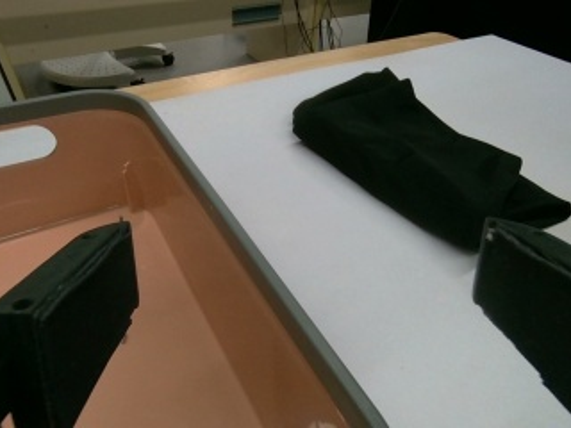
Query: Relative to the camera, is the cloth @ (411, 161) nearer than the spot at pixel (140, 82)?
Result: yes
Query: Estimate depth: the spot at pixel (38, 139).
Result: 34.4 centimetres
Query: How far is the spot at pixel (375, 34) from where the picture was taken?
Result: 150.6 centimetres
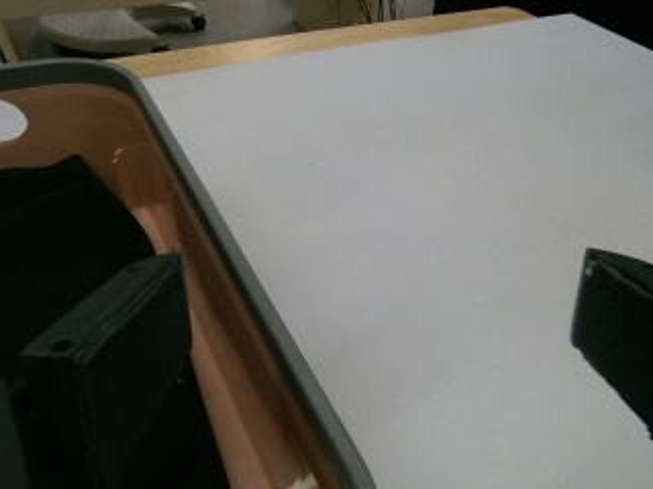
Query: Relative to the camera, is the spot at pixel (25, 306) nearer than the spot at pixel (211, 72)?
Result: yes
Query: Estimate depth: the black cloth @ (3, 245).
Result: 20.7 centimetres
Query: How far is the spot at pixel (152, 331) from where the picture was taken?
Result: 7.7 centimetres
